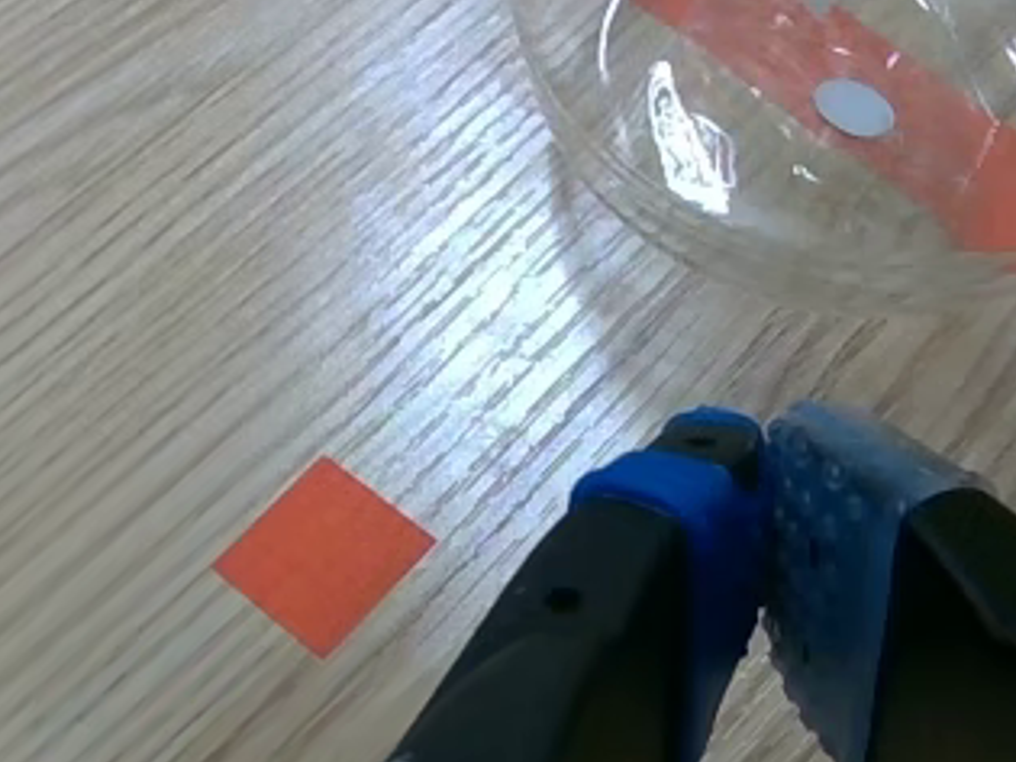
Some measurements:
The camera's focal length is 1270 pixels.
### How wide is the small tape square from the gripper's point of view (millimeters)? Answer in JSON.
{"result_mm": 20}

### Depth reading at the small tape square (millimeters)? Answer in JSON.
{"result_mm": 158}

